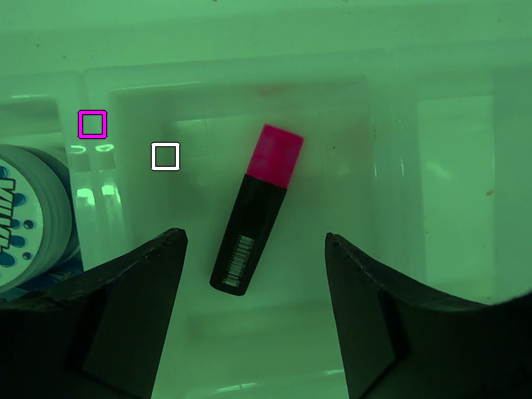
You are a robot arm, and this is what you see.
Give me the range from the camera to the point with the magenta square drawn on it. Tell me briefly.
Around 123 mm.
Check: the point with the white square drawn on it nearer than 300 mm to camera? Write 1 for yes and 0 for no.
1
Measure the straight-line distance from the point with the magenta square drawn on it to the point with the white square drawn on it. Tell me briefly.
72 mm
